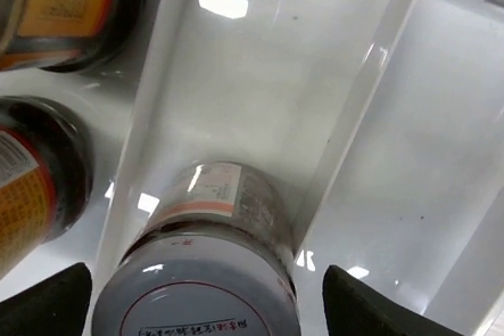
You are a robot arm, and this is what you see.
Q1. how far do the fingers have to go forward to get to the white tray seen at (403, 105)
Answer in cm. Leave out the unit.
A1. 7.6

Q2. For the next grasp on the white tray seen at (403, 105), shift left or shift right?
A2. right

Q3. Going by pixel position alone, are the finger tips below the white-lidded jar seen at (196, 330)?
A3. no

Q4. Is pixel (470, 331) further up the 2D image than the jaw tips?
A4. no

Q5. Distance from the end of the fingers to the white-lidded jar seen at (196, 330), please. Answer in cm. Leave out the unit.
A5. 2.8

